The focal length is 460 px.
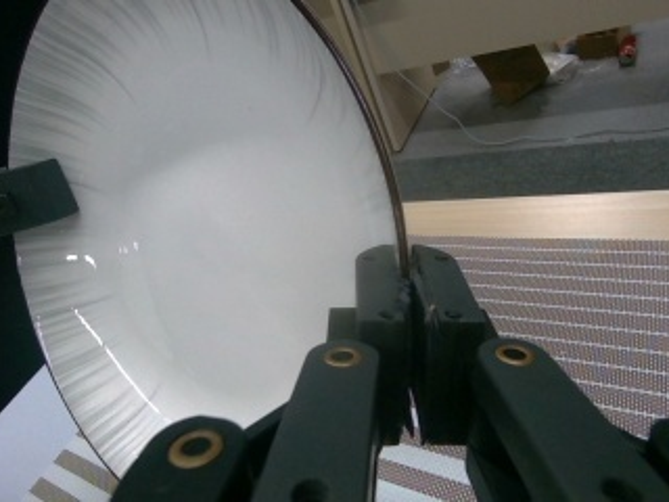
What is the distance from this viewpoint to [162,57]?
15.9 centimetres

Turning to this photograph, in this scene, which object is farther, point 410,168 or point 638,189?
point 410,168

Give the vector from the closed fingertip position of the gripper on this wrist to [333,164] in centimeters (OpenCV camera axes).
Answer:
(-1.5, -3.1, 1.8)

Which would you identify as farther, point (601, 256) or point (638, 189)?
point (638, 189)

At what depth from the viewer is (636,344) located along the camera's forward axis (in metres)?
0.25

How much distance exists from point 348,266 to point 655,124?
1642 millimetres

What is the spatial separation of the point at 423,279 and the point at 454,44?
157.3cm

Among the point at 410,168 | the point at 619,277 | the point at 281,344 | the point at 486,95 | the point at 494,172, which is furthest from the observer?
the point at 486,95

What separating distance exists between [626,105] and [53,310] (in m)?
1.79

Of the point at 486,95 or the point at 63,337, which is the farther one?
the point at 486,95

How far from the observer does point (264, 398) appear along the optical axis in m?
0.18

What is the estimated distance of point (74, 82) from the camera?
0.17m

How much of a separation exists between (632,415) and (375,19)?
1529 mm

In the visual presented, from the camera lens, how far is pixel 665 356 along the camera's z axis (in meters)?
0.24

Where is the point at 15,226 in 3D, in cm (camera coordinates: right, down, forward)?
(-12.7, -1.0, 18.7)

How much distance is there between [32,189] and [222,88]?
9.6 cm

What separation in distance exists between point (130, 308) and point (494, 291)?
0.23 m

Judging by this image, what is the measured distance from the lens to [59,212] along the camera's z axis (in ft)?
0.63

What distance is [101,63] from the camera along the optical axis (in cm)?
16.9

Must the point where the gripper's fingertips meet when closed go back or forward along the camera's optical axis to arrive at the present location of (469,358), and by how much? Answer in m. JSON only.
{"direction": "back", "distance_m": 0.036}

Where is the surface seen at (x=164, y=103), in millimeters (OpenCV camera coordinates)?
(-62, -54, 171)

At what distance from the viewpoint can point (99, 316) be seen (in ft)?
0.66

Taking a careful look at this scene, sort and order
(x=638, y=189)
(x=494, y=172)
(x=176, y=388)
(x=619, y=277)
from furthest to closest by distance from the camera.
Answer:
(x=494, y=172) > (x=638, y=189) > (x=619, y=277) > (x=176, y=388)

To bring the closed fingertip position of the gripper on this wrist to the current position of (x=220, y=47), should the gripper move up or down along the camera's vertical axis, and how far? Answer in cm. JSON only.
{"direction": "up", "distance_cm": 6.8}

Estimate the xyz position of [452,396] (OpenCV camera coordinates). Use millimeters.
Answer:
(20, 25, 76)

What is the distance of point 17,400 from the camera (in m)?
0.44

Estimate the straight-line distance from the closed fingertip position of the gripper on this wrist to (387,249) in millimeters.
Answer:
10
